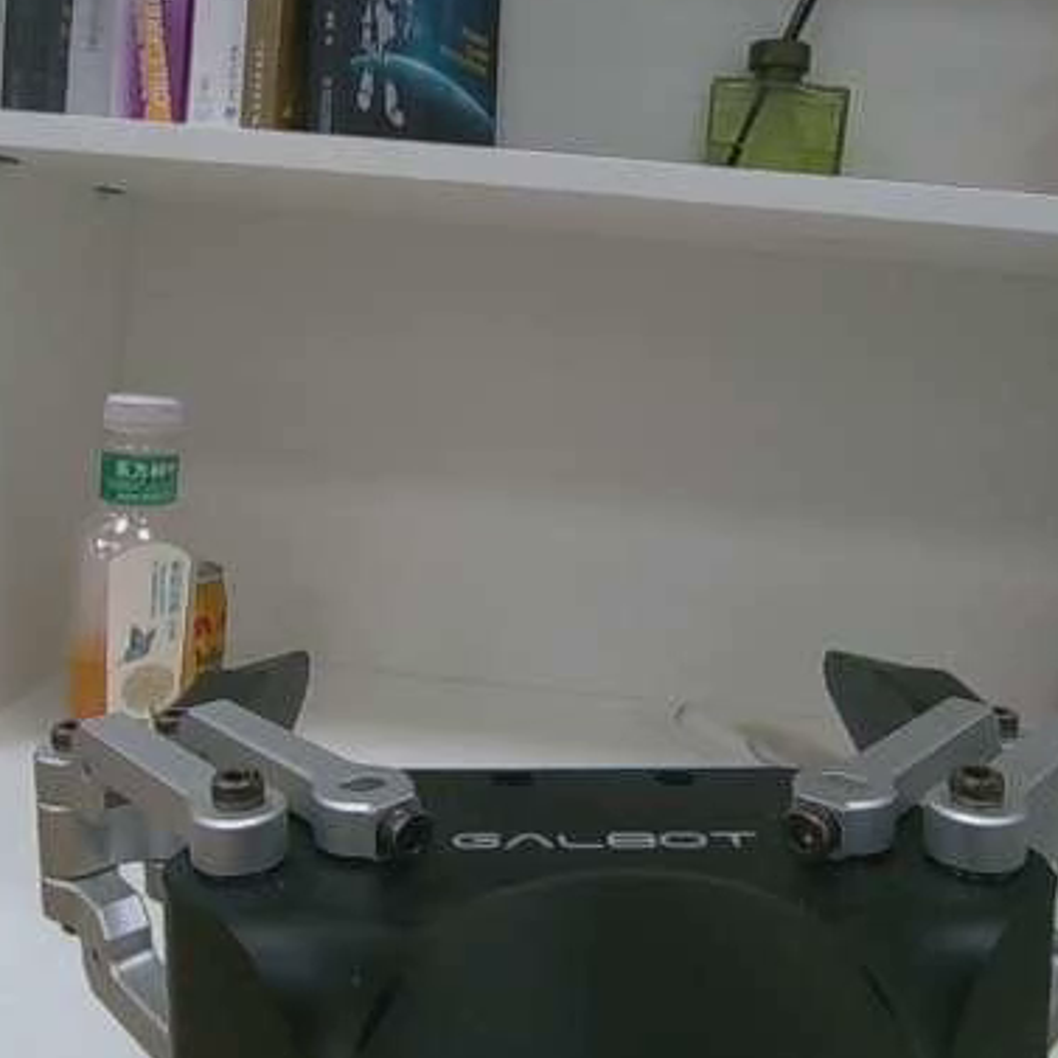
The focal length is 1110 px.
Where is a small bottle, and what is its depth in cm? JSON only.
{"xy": [798, 130], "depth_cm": 71.1}
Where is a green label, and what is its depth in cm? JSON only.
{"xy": [136, 481], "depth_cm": 57.8}
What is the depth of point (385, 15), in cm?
61.6
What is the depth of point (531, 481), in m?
0.778
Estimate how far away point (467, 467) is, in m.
0.780
